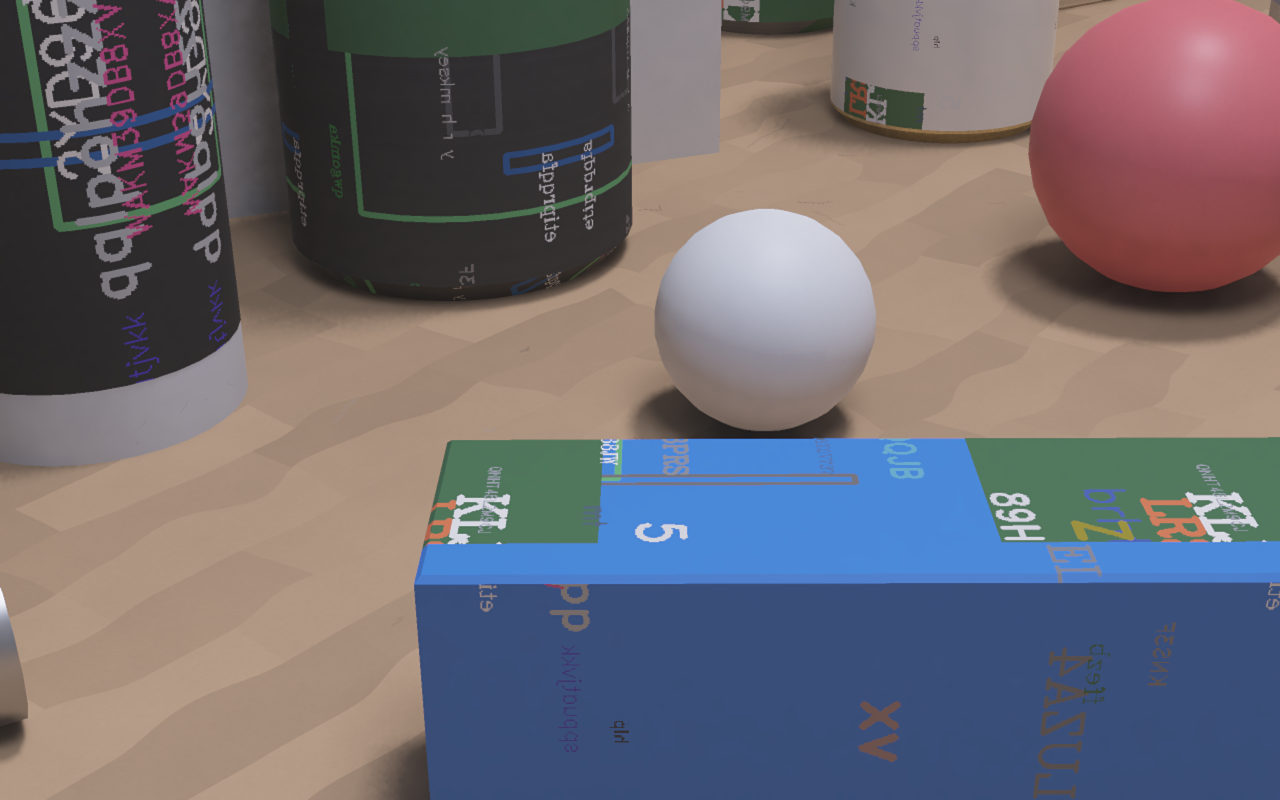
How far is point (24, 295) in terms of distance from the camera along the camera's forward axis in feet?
1.017

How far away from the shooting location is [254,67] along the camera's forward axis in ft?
1.427

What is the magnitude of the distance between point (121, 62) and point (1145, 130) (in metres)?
0.206

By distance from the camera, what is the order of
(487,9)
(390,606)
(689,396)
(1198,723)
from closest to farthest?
(1198,723) → (390,606) → (689,396) → (487,9)

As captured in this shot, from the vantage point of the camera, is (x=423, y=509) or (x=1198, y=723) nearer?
(x=1198, y=723)

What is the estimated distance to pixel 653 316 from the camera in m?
0.388

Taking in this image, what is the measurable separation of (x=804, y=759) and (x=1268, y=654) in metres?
0.056

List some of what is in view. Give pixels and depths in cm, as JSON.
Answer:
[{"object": "ball", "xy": [1165, 145], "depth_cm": 35.9}]

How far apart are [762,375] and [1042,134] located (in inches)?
4.39

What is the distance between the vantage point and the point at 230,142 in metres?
0.440

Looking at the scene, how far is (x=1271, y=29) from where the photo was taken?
367mm

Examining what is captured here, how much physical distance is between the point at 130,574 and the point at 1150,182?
221 mm

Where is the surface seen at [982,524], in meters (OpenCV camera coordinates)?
(0.042, 0.015, 0.209)

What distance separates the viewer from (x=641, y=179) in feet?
1.557

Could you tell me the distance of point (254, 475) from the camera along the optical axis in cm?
32.2

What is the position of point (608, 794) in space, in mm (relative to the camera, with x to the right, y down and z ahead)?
(-4, 49, 213)

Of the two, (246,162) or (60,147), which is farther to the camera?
(246,162)

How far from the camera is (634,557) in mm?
203
